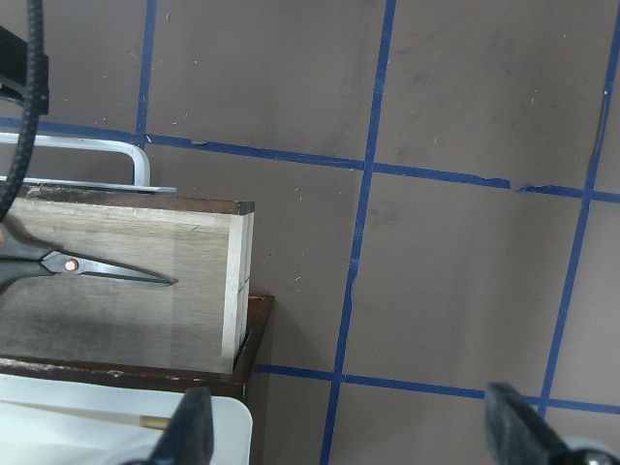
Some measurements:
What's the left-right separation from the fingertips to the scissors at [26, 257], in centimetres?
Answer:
left: 23.7
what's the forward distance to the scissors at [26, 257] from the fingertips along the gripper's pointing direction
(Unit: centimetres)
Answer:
19.1
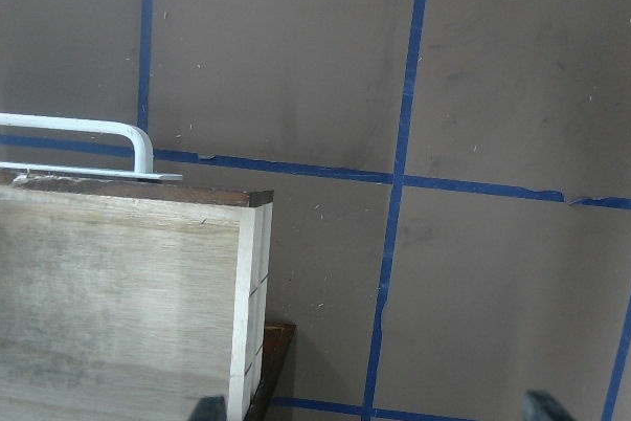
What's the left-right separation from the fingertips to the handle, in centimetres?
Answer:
left: 13.5
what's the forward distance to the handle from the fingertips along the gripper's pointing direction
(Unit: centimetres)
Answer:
15.4
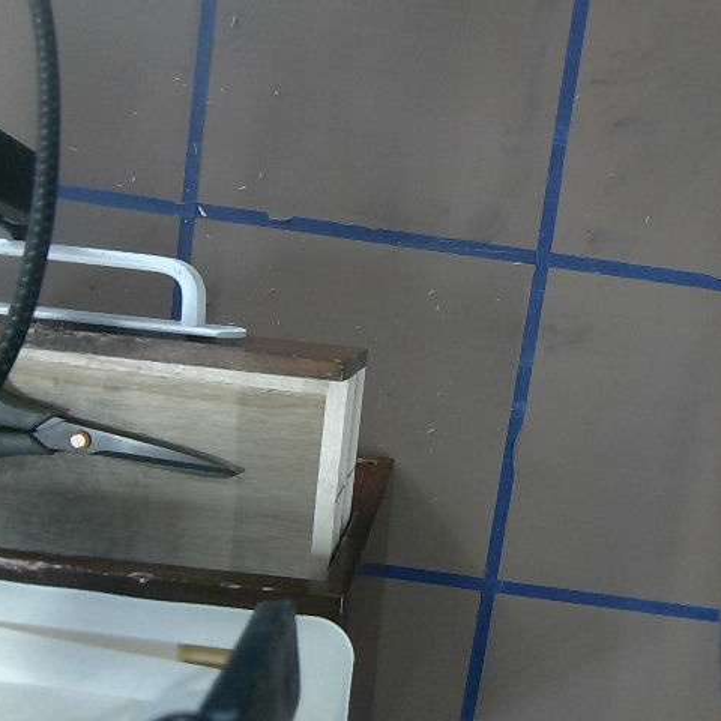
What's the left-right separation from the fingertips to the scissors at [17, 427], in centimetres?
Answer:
left: 23.3
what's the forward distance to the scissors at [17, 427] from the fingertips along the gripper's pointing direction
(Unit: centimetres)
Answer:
18.9
